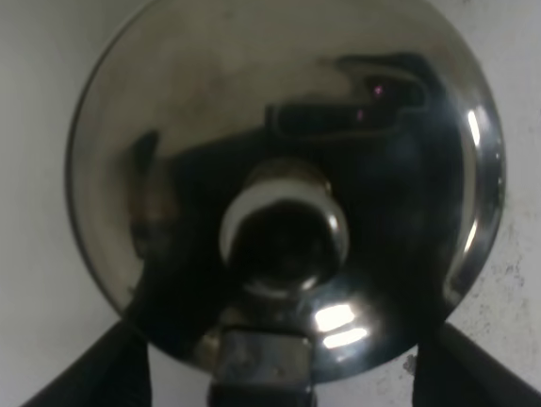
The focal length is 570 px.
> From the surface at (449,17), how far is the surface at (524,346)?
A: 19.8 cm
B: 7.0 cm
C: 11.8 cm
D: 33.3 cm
C
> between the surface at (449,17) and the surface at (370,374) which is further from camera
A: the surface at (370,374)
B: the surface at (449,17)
A
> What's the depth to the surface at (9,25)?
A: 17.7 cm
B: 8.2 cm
A
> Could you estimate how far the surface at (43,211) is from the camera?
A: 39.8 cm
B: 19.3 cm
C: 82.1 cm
B
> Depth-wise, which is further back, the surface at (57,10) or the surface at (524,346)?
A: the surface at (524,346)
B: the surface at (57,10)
A
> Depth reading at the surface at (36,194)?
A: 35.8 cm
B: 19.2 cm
B
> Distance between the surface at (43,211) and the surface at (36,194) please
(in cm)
0.6 cm
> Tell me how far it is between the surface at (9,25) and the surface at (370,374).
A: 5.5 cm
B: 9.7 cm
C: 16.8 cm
C
